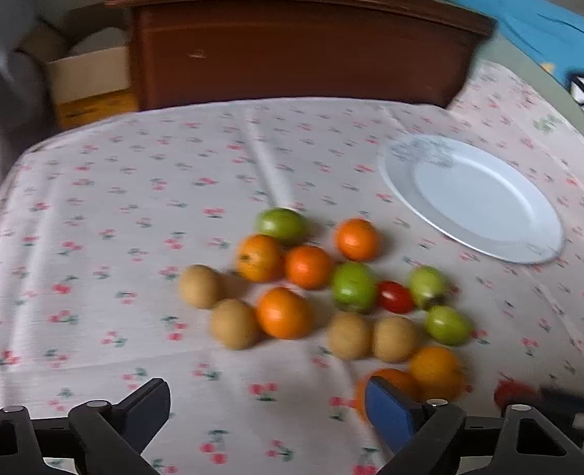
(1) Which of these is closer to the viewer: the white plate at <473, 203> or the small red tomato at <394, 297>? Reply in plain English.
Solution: When the white plate at <473, 203> and the small red tomato at <394, 297> are compared by distance to the camera, the closer is the small red tomato.
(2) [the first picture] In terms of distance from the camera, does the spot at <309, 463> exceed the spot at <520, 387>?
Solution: no
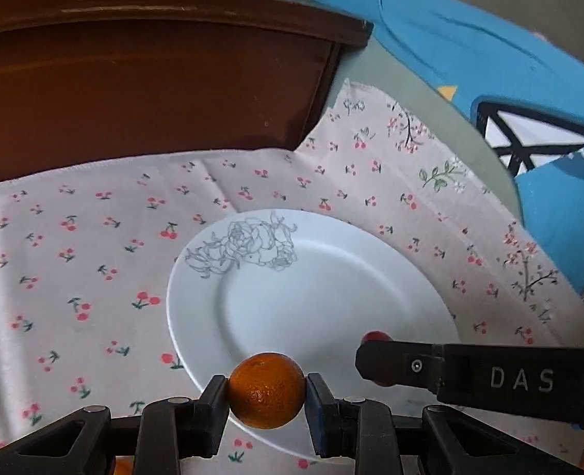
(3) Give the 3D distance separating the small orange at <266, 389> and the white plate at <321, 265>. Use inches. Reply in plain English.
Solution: The vector from the small orange at <266, 389> to the white plate at <321, 265> has a length of 6.6in.
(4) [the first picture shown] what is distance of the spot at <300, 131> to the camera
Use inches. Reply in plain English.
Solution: Along the camera's viewing axis, the spot at <300, 131> is 16.3in out.
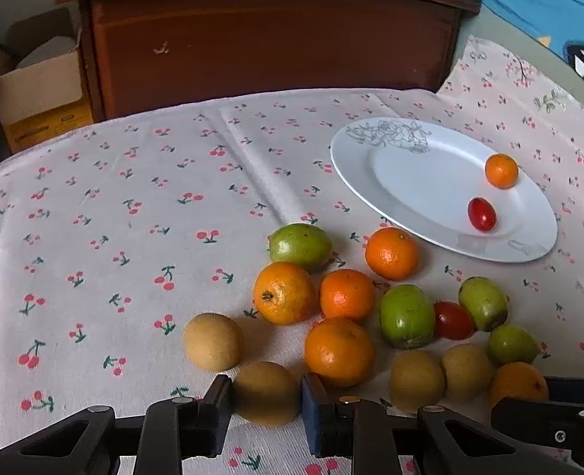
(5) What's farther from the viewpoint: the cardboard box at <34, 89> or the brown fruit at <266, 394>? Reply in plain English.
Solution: Of the two, the cardboard box at <34, 89> and the brown fruit at <266, 394>, the farther is the cardboard box.
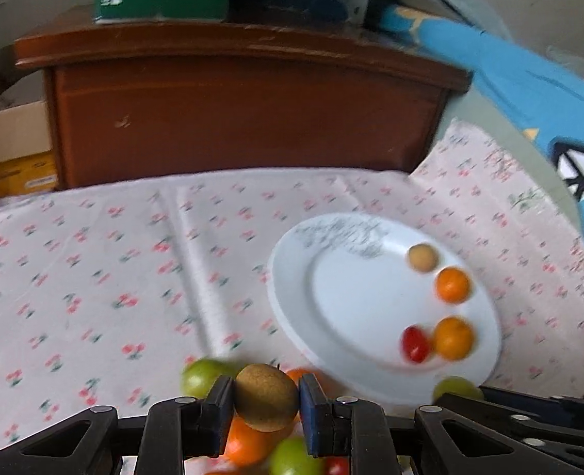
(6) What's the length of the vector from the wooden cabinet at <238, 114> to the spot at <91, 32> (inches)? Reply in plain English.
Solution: The segment joining the wooden cabinet at <238, 114> and the spot at <91, 32> has a length of 6.6in.
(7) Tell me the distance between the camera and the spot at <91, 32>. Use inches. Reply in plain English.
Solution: The spot at <91, 32> lies at roughly 10.0in from the camera.
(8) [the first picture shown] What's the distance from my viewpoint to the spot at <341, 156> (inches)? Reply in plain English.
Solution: Relative to the camera, the spot at <341, 156> sits at a depth of 15.2in.
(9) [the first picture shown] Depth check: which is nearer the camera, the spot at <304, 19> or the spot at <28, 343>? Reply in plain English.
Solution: For the spot at <304, 19> versus the spot at <28, 343>, closer to the camera is the spot at <28, 343>.
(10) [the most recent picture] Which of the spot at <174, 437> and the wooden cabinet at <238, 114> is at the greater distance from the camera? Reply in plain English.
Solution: From the camera's viewpoint, the farther of the spot at <174, 437> and the wooden cabinet at <238, 114> is the wooden cabinet at <238, 114>.
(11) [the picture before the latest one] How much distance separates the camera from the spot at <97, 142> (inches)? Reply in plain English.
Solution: The z-distance from the camera to the spot at <97, 142> is 12.5in.
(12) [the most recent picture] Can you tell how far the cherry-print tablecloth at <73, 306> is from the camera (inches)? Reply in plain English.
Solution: The picture puts the cherry-print tablecloth at <73, 306> at a depth of 9.6in.
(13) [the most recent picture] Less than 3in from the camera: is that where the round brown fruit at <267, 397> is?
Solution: no
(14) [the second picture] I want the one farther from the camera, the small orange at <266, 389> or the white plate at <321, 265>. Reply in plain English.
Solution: Of the pair the small orange at <266, 389> and the white plate at <321, 265>, the one farther out is the white plate.
